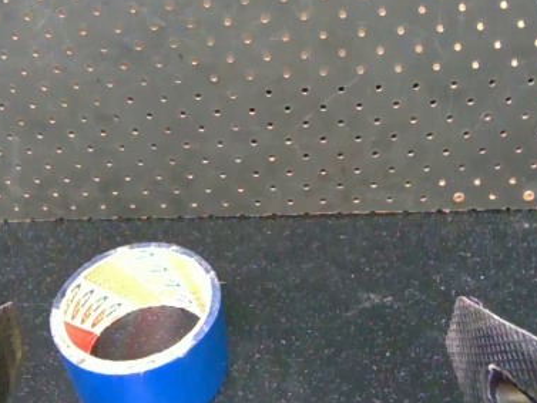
Q: Which side should I shove the pegboard at (362,57) from, left or right, so it slides out of the frame across the more distant side edge?
A: right
Q: If you ran np.flipud on the photo, which side would the pegboard at (362,57) appear on, right or left?
A: right
